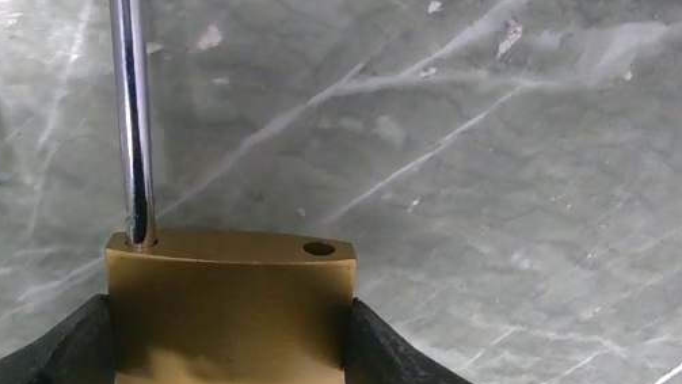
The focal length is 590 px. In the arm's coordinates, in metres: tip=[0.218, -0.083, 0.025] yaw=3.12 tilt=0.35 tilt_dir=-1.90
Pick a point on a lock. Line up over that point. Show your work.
Lock: at (231, 299)
Going straight down, the gripper lands at: (236, 309)
Offset right in the picture: about -0.001 m
Offset up in the picture: about 0.014 m
Picture right, in the arm's axes = (cos(yaw), sin(yaw)) = (cos(3.12), sin(3.12)) = (-1.000, 0.022)
Picture up, in the arm's axes = (-sin(yaw), cos(yaw)) = (-0.022, -1.000)
Move = offset right * picture right + offset up * picture up = -0.001 * (-1.000, 0.022) + 0.014 * (-0.022, -1.000) = (0.001, -0.014) m
New position = tip + move = (0.218, -0.083) + (0.001, -0.014) = (0.219, -0.097) m
Length of the move = sqrt(0.001^2 + (-0.014)^2) = 0.014 m
Lined up before moving (within 0.02 m)? 0.014 < 0.02, so yes
